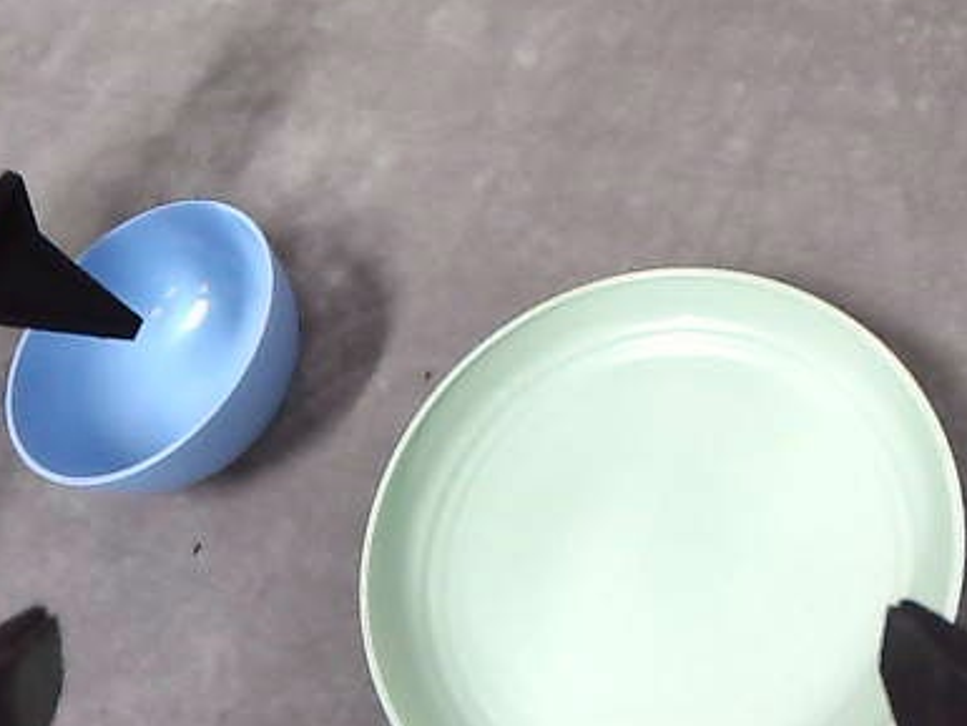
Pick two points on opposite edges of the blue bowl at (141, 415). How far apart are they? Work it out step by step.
True size ~ 12.8 cm
Edge pixels: (68, 483), (257, 229)
Size in the image = sqrt((257 - 68)**2 + (483 - 229)**2) = 317 px
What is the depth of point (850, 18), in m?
0.455
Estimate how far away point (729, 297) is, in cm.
39.4
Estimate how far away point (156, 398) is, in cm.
51.5
